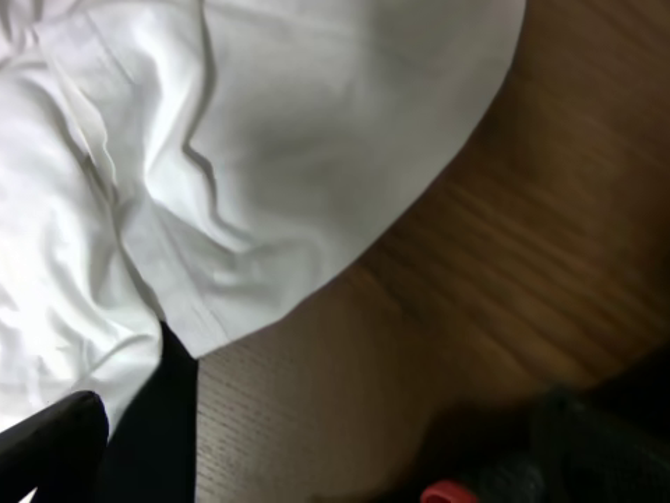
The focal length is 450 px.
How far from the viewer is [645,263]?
0.834ft

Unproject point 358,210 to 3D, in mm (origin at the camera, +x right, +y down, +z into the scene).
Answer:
(11, -20, 226)

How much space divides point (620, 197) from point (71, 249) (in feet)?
0.901

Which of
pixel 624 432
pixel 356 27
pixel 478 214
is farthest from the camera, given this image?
pixel 478 214

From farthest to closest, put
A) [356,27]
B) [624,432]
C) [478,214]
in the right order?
[478,214], [356,27], [624,432]

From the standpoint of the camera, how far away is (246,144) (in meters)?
0.214

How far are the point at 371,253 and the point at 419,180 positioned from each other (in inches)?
1.71

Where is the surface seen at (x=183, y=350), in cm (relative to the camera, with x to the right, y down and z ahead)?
(-7.2, 4.7, 21.4)

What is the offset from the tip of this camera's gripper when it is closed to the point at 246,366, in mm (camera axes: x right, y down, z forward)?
(-41, 24, 132)

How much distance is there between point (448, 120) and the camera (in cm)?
22.5

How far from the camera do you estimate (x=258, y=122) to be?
0.700 feet

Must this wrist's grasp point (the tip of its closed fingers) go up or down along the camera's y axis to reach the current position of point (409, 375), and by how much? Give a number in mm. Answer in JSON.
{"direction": "down", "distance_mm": 30}

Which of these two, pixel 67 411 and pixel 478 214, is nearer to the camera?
pixel 67 411

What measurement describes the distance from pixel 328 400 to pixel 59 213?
0.494 feet

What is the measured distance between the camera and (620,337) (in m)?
0.252

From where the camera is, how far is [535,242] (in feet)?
0.808

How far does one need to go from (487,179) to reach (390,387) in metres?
0.121

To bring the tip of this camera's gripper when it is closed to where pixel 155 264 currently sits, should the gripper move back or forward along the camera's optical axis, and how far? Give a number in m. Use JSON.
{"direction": "forward", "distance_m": 0.106}

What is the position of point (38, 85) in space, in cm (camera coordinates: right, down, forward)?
(-11.8, -6.6, 17.5)

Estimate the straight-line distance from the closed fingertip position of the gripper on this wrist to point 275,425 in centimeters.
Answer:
14.6

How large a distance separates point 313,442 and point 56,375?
0.125 metres

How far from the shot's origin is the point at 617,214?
0.253 metres

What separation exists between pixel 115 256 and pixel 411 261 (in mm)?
142

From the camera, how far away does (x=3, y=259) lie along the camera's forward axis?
182mm

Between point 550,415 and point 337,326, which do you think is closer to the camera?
point 550,415

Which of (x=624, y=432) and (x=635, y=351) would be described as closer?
(x=624, y=432)

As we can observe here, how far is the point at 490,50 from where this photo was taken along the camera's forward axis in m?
0.225
